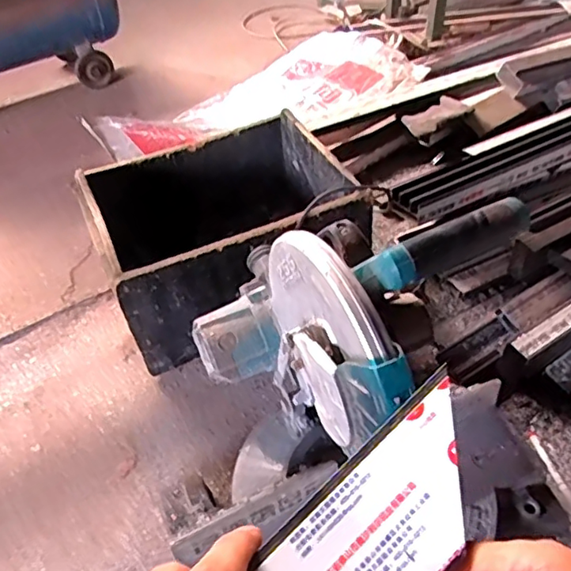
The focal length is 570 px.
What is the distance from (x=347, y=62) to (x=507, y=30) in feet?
2.030

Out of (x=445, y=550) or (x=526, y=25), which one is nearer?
(x=445, y=550)

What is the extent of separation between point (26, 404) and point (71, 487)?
184 mm

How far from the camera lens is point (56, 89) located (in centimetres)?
177.0

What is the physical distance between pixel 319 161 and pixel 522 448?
569 mm

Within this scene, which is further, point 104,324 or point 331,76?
point 331,76

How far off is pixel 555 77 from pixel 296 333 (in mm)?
1145

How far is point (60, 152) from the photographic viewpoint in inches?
58.69

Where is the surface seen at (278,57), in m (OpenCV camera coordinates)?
(-0.021, -0.728, 1.817)

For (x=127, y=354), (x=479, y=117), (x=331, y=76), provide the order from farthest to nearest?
(x=331, y=76) > (x=479, y=117) > (x=127, y=354)

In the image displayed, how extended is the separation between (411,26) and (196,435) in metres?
1.403

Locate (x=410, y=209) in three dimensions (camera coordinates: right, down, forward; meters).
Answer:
(0.231, -0.140, 1.049)

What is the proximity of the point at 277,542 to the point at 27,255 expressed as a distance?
112.4 cm

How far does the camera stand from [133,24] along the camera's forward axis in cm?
197.4

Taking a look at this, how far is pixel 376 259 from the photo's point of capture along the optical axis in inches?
19.75

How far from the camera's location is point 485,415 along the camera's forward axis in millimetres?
762

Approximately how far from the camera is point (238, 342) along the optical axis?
713 millimetres

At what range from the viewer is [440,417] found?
25.3 cm

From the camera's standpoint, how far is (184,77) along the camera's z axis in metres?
1.770

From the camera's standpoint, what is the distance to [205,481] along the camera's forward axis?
2.732ft

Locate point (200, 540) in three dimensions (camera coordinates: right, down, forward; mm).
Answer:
(-98, 294, 657)

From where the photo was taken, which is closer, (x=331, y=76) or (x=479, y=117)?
(x=479, y=117)

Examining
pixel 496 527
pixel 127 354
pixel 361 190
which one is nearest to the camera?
pixel 496 527
